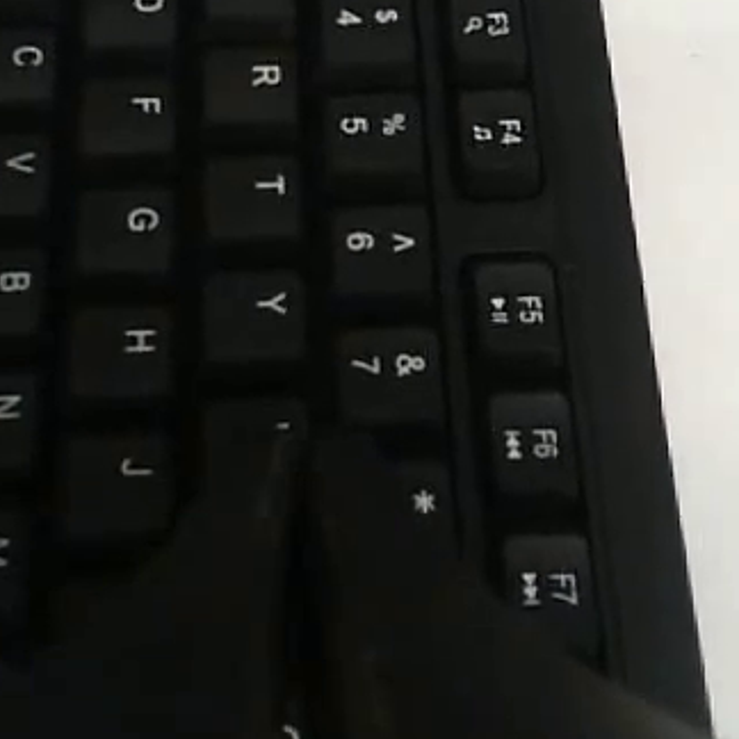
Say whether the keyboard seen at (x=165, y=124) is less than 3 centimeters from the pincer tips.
No
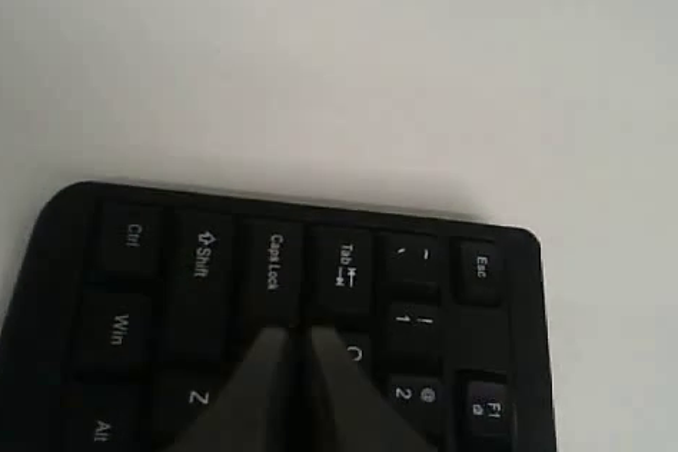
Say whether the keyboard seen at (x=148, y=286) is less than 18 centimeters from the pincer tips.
Yes
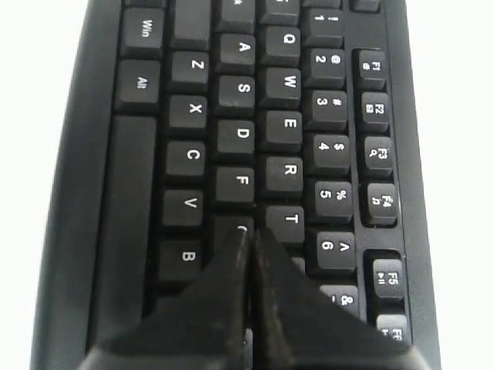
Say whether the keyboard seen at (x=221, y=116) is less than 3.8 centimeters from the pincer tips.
No
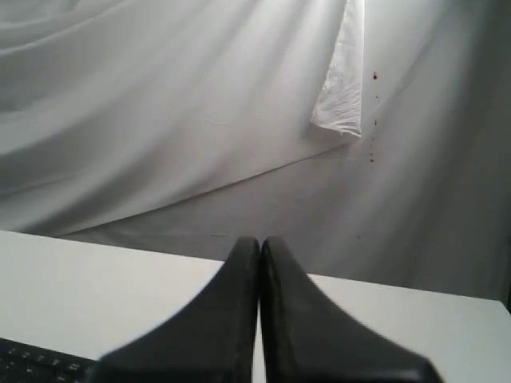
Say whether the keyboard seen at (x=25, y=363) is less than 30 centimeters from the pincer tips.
No
